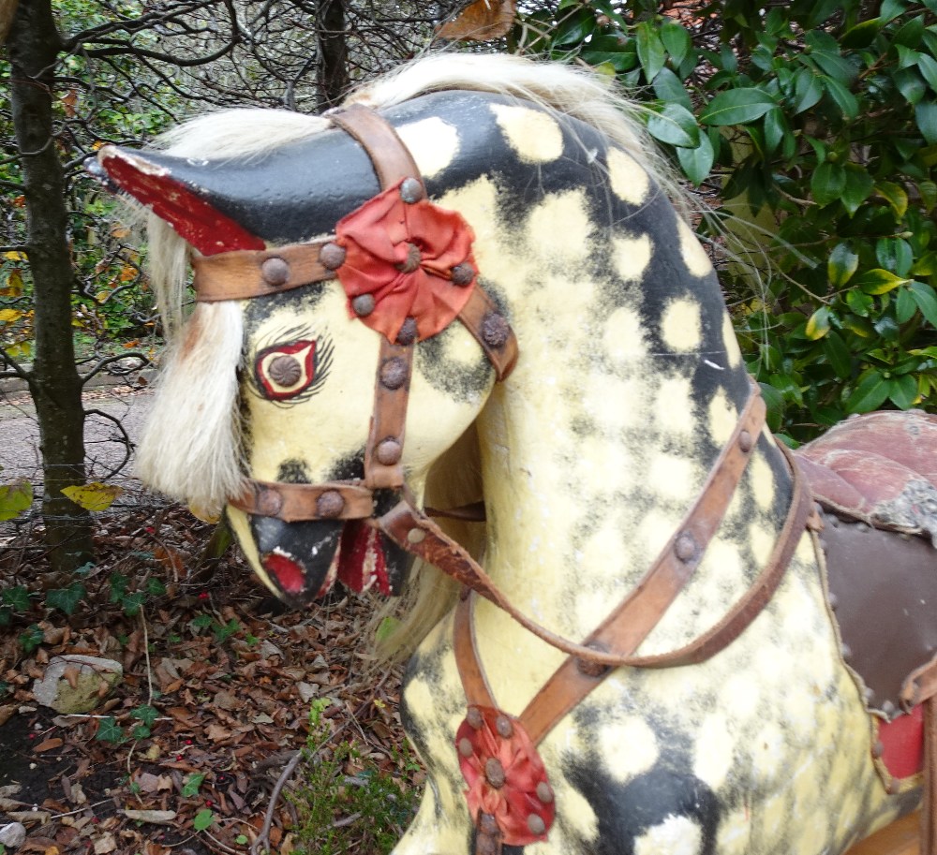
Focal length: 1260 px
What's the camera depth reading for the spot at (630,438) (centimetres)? 68.3
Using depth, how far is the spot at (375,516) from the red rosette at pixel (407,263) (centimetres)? 13.7
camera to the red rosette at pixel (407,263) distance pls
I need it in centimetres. 62.8
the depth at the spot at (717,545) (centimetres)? 69.4
